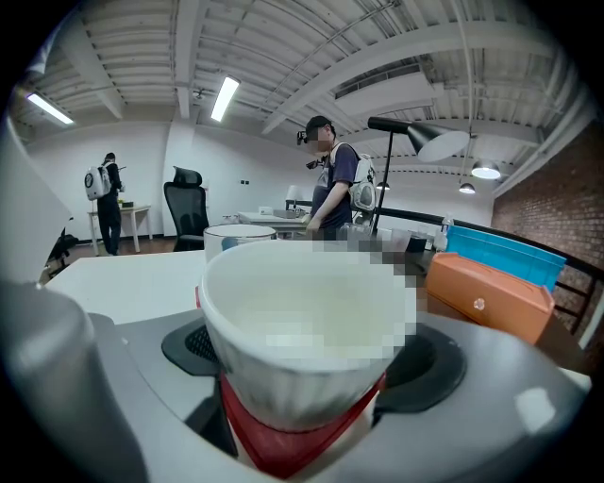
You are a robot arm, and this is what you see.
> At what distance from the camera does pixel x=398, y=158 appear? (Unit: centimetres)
391.6cm.
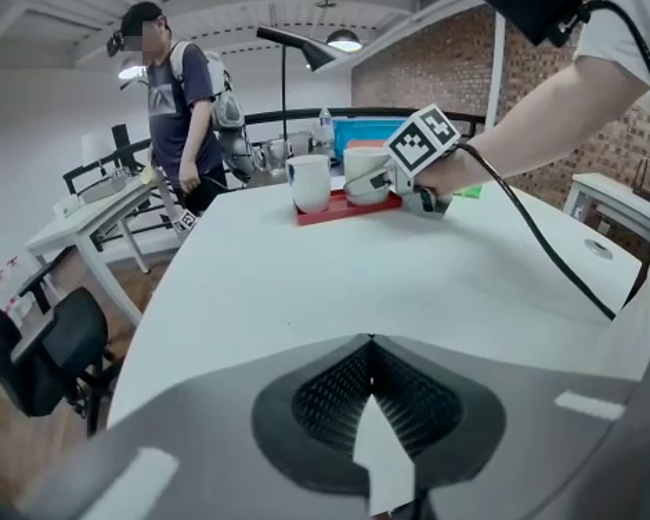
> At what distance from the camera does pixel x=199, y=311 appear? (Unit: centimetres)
23.5cm.
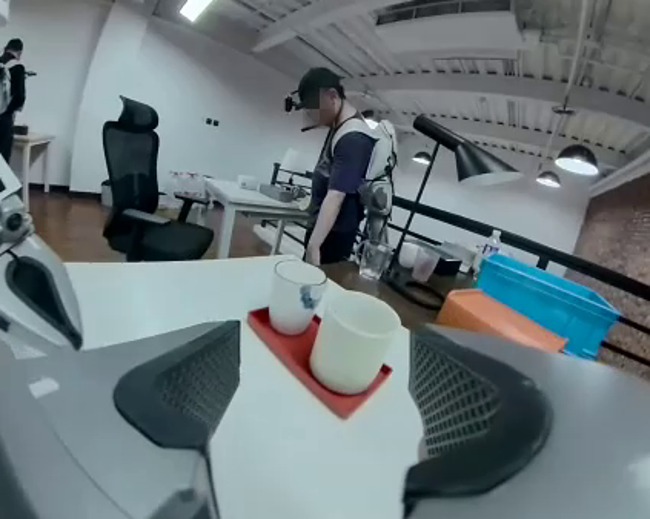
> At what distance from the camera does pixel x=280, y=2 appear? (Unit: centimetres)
171.2cm.
